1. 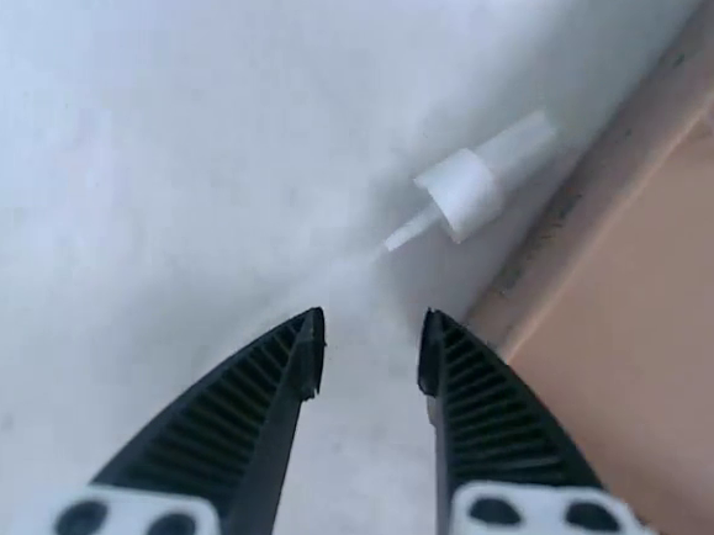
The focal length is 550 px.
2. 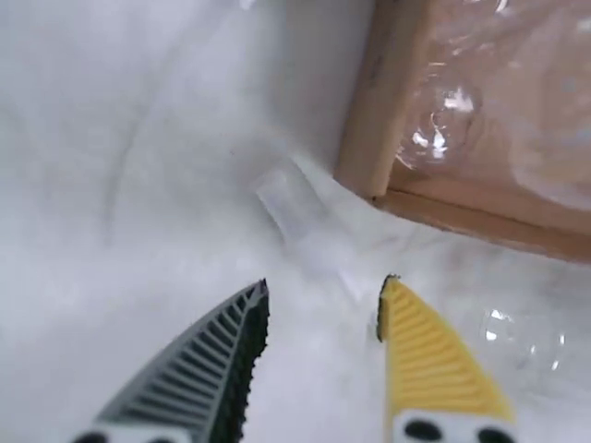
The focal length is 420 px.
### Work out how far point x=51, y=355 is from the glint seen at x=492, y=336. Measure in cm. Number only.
18.1

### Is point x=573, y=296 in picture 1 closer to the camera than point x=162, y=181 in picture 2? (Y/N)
N.

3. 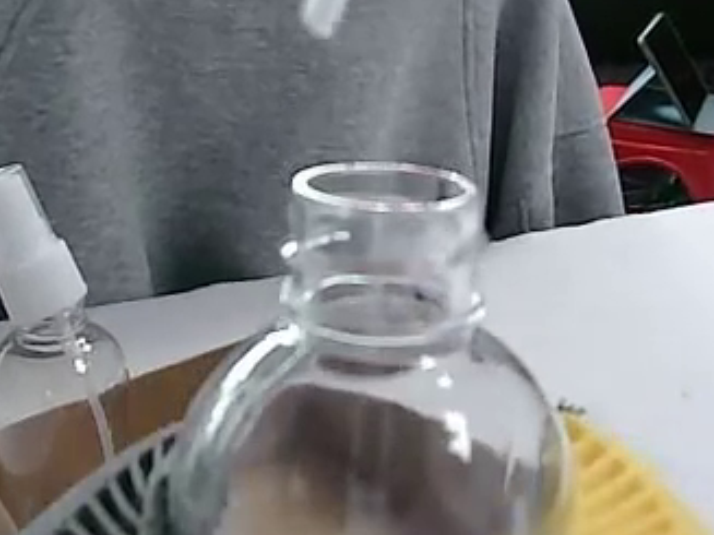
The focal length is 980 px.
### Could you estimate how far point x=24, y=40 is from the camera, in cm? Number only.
47.0

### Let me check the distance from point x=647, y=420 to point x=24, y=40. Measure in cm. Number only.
34.5

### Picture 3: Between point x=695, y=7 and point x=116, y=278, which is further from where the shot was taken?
point x=695, y=7

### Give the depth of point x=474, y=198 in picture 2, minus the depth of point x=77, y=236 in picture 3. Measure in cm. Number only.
-36.4

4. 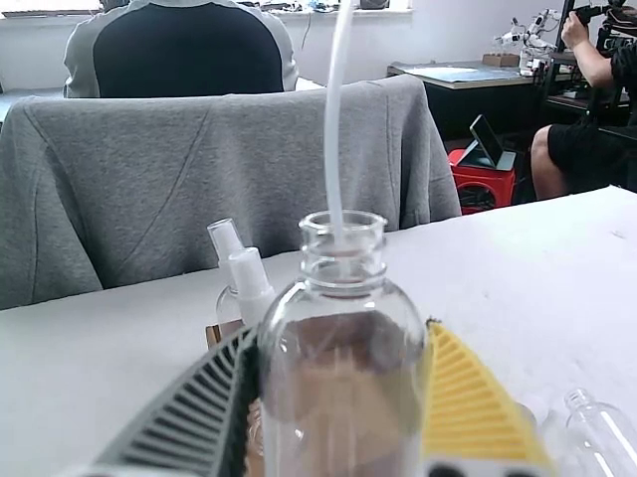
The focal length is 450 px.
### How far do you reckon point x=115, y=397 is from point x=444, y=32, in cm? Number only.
258.6

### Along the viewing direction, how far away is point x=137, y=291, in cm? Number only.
51.1

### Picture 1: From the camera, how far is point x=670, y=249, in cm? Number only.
20.4

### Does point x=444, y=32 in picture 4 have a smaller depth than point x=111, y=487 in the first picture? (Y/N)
N.

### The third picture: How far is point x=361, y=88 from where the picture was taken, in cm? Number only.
55.1

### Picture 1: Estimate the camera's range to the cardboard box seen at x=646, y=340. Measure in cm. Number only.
20.7

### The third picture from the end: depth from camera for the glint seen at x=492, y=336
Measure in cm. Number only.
18.0

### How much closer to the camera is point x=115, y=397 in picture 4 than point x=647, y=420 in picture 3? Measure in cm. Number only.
9.5

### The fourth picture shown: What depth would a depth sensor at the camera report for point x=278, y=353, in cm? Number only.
10.9

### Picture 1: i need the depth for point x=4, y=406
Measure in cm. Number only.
19.5

